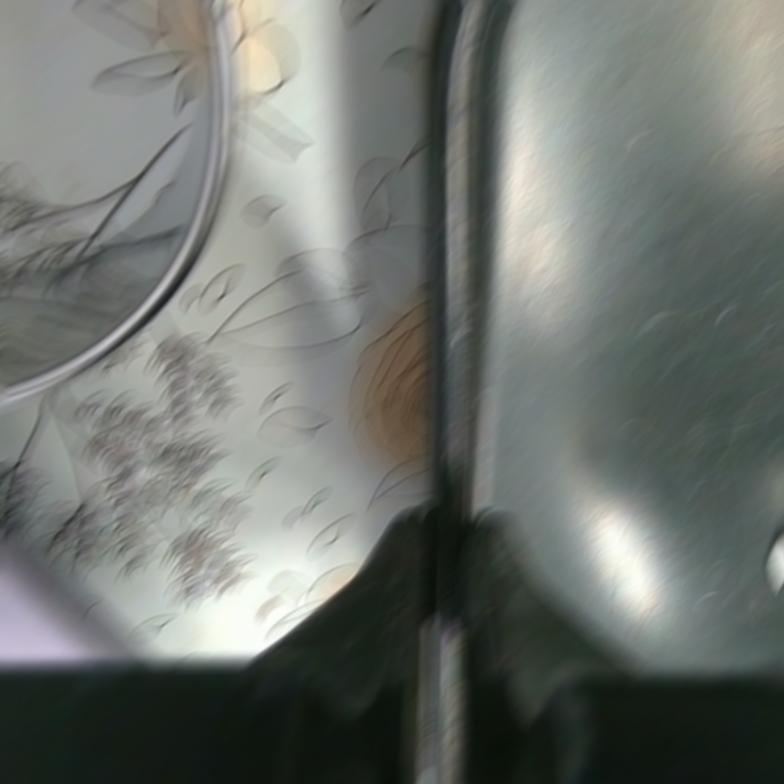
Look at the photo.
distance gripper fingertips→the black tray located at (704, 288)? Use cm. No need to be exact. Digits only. 7
